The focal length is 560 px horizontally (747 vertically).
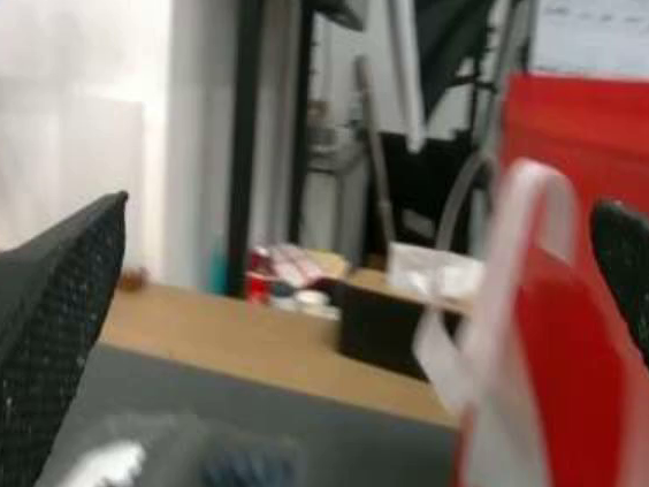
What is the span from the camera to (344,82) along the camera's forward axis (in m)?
2.750

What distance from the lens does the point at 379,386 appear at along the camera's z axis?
709 mm

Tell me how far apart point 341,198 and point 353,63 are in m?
0.813

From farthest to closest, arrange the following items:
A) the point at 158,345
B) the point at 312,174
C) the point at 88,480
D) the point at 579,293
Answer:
the point at 312,174
the point at 158,345
the point at 88,480
the point at 579,293

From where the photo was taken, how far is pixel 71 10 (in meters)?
0.871

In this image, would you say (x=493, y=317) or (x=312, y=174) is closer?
(x=493, y=317)

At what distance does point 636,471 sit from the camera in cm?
23.3

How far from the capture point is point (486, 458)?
38.3cm

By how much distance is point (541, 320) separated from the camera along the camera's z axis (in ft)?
0.972

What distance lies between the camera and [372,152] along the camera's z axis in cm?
265.0

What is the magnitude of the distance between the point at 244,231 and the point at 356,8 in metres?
0.553

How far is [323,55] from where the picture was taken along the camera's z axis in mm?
2761

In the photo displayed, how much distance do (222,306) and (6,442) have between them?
80.7cm

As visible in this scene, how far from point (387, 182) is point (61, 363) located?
2560mm

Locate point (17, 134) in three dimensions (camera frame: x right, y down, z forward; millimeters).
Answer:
(-523, -139, 924)

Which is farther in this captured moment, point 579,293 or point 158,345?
point 158,345

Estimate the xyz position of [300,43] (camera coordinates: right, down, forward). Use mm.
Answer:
(-62, -380, 1391)

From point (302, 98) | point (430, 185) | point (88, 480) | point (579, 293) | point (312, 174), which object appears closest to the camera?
point (579, 293)

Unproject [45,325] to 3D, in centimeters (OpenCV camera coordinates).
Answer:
(-4.3, 0.9, 8.4)

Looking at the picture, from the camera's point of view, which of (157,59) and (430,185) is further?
(430,185)

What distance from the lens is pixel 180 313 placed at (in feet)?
2.709

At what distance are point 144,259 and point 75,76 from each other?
0.834 ft

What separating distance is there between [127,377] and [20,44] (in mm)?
522
